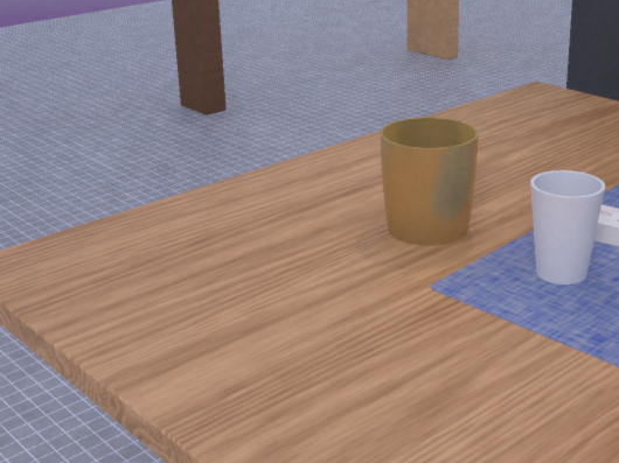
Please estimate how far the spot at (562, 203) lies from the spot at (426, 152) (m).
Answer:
~0.148 metres
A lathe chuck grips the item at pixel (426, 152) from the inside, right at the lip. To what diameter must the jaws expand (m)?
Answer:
~0.095 metres
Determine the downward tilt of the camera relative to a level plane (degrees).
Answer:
~25°
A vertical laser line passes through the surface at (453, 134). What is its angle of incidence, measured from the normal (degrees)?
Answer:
~89°
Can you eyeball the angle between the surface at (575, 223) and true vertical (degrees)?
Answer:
~6°
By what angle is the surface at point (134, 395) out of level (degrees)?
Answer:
~0°
